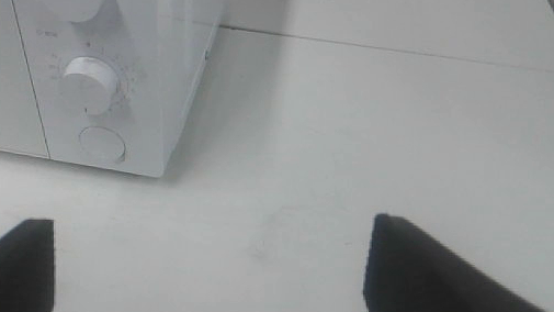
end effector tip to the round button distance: 30 centimetres
